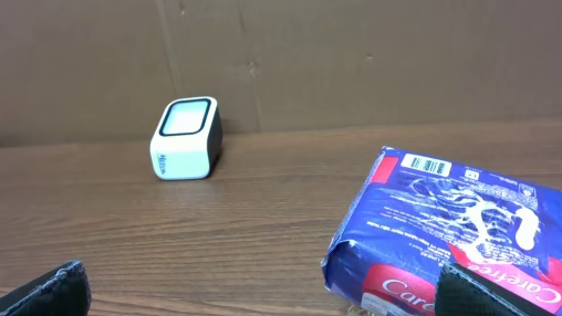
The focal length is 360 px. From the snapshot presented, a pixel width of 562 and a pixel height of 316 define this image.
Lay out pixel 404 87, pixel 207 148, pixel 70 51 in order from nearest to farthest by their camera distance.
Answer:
pixel 207 148, pixel 404 87, pixel 70 51

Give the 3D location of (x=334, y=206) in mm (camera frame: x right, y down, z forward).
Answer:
(64, 57, 436)

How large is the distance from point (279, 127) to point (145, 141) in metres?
0.269

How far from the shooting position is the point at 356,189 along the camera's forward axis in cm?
46.2

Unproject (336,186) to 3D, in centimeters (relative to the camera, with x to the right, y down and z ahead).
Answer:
(7.2, 3.6, 47.3)

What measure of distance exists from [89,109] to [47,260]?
400mm

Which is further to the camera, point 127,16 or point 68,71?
point 68,71

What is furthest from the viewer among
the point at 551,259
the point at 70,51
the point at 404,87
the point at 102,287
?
the point at 70,51

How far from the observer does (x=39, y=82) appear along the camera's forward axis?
70.3 cm

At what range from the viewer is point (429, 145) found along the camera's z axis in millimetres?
541

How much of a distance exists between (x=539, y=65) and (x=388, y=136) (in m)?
0.239

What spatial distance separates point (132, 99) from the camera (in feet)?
2.252

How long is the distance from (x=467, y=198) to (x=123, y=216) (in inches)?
15.97

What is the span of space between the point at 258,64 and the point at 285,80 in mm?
54

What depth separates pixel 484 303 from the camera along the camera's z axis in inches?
3.07

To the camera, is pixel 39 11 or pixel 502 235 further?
pixel 39 11

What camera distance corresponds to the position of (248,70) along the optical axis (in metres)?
0.621

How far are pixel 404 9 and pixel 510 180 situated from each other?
368 mm

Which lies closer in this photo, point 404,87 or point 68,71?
point 404,87

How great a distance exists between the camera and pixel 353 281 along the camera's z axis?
9.31 inches

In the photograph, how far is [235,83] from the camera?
636 millimetres

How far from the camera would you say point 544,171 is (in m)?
0.447

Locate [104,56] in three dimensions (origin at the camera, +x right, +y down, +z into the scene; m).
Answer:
(-0.333, -0.191, 0.652)
